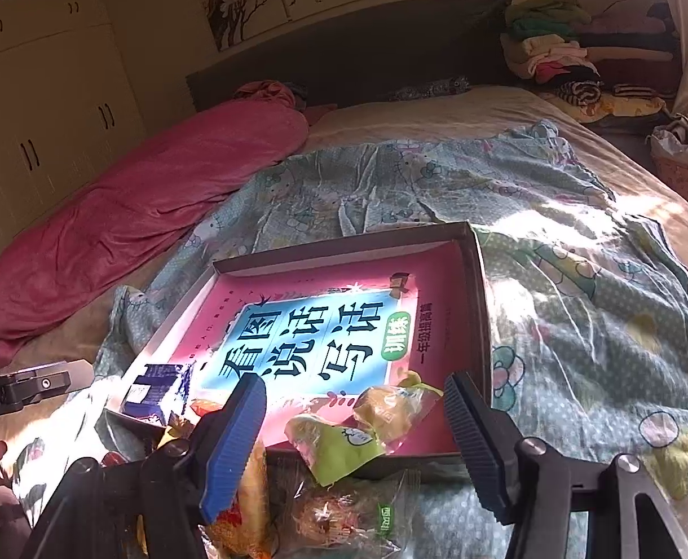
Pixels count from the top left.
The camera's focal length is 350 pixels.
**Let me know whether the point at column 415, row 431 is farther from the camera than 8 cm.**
Yes.

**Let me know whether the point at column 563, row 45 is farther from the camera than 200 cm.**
No.

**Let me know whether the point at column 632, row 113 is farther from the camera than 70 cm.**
Yes.

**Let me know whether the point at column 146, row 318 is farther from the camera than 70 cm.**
No.

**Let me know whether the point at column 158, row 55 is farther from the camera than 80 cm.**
Yes.

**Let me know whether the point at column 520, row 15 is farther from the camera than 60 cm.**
Yes.

